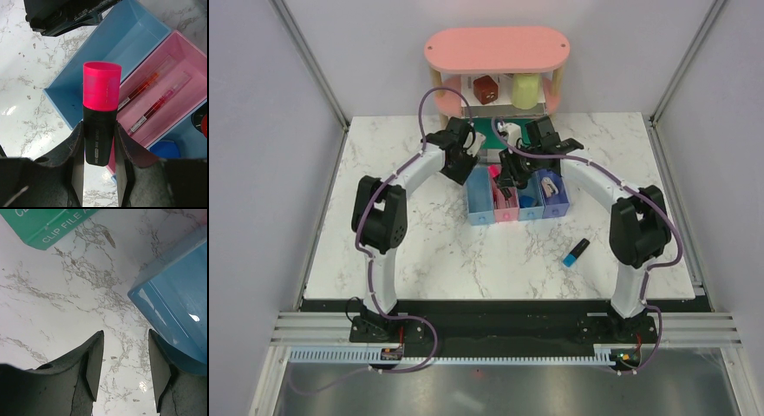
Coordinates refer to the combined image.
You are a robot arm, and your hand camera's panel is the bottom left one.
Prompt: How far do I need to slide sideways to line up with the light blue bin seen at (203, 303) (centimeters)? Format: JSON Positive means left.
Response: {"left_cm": -8.4}

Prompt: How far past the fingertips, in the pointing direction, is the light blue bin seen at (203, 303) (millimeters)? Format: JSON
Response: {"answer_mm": 44}

